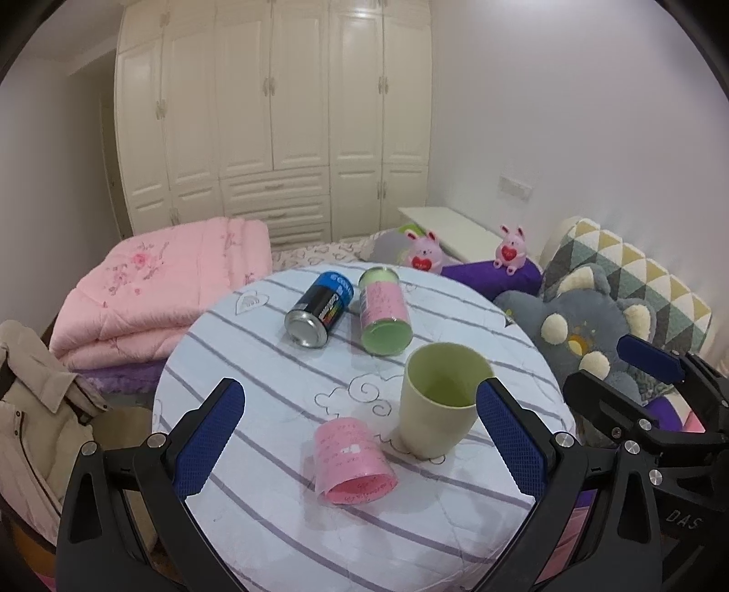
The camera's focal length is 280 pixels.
- Exceeds 8.1 centimeters in width: the pink-green canister? (Y/N)
- N
- Please work out how wide the blue-black can is. Answer in centimetres. Roughly is fine.
- 6 centimeters
- Work out how far the blue-black can is from the camera's viewpoint. Answer in centimetres. Roughly is fine.
- 36 centimeters
- Camera-to-round desk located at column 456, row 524 range in centimetres? Roughly is fine.
- 18 centimeters
- How long is the blue-black can in actual size in centimetres? Roughly is fine.
- 12 centimeters
- I'm wondering how far the round desk located at column 456, row 524 is from the pink cup located at column 351, row 460. Answer in centimetres. Roughly is fine.
- 12 centimeters
